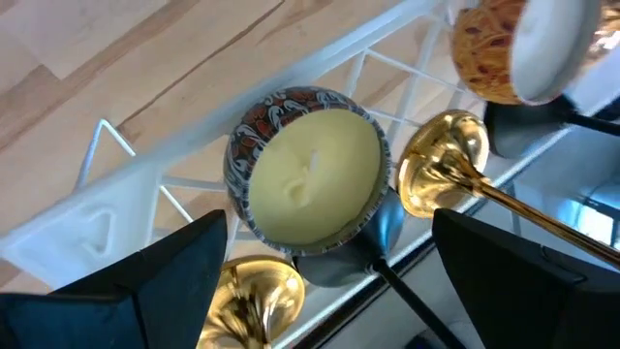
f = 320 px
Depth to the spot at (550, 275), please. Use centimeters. Roughly 6 cm.
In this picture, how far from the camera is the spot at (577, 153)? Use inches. The depth is 92 in.
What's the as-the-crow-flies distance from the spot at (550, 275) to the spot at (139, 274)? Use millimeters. Just about 84 mm.
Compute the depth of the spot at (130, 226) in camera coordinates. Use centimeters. I'd say 13 cm.
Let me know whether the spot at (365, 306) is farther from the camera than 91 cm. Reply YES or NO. NO
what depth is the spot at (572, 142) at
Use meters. The spot at (572, 142) sits about 2.25 m away.
